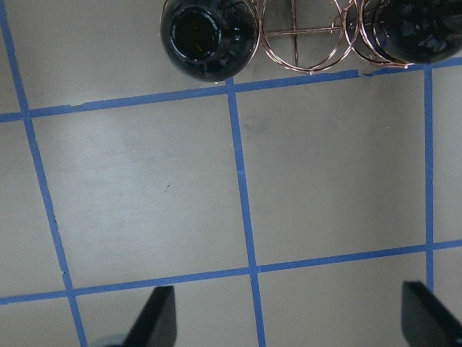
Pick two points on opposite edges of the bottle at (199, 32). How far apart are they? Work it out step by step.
Real size ≈ 7.2 cm
Opposite edges: (160, 32), (257, 32)
Size in pixels = 257 - 160 = 97 px
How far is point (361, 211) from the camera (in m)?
0.481
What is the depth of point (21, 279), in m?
0.484
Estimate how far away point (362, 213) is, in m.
0.482
